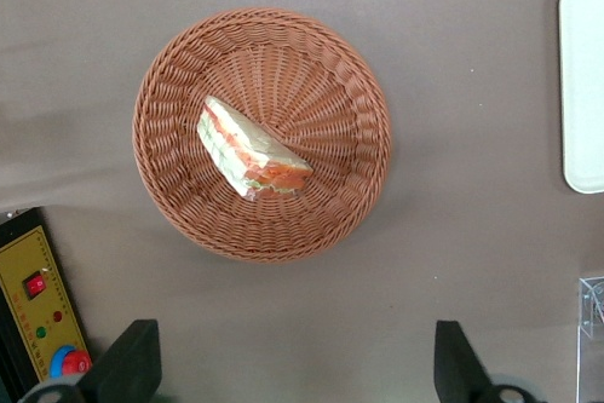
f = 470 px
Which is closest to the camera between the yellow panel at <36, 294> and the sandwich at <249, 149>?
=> sandwich
